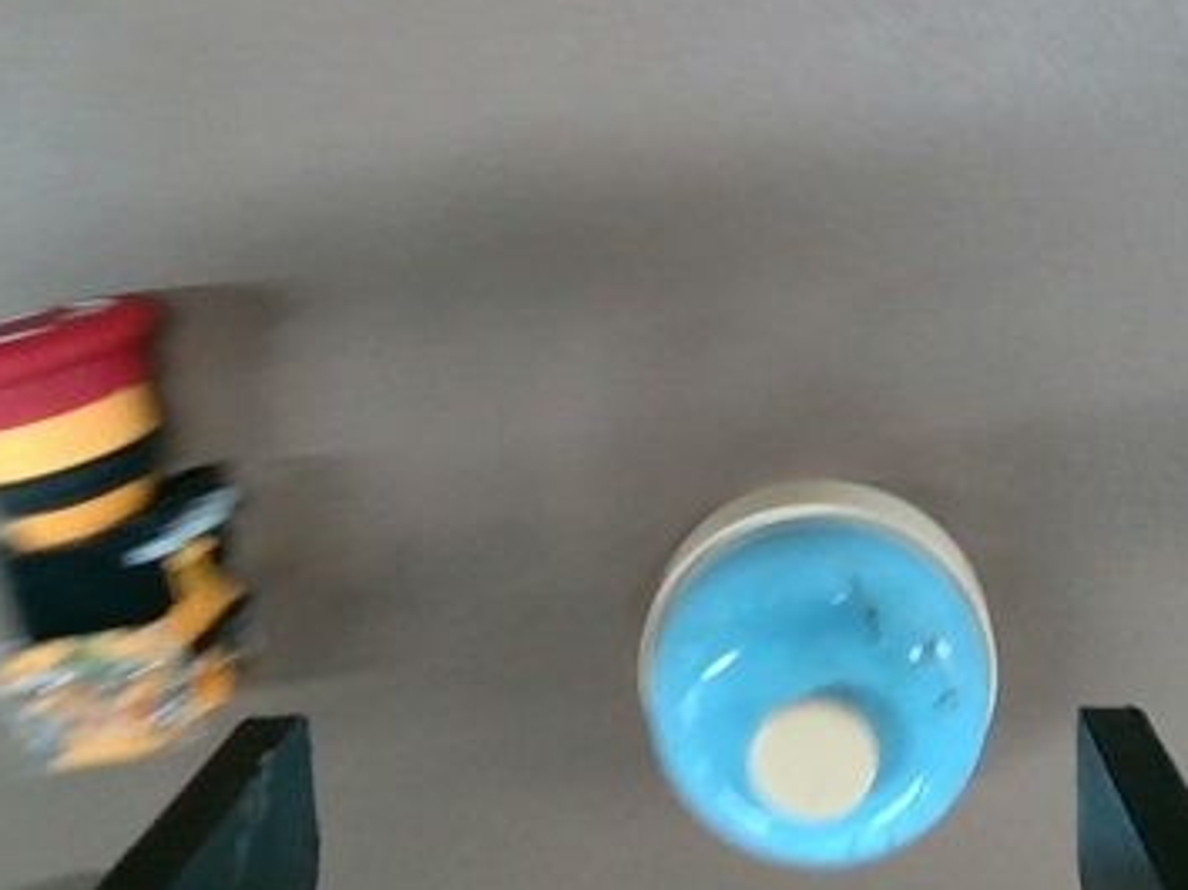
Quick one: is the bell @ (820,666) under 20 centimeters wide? Yes.
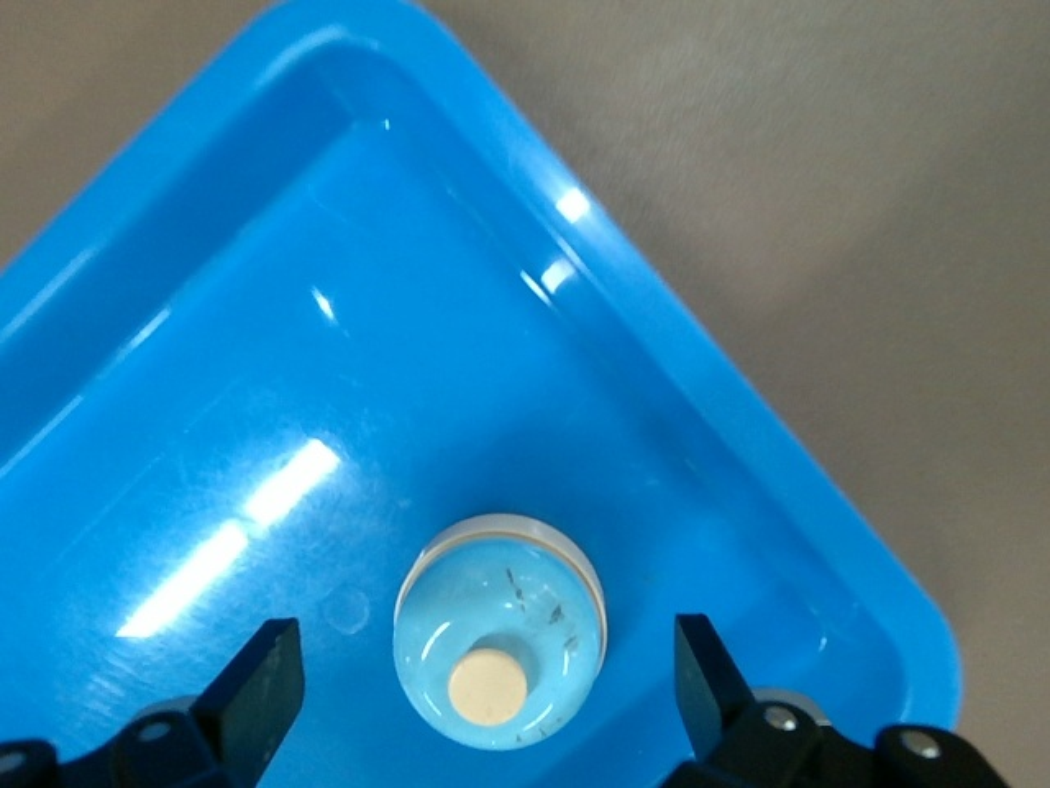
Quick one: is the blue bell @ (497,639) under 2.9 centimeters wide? No.
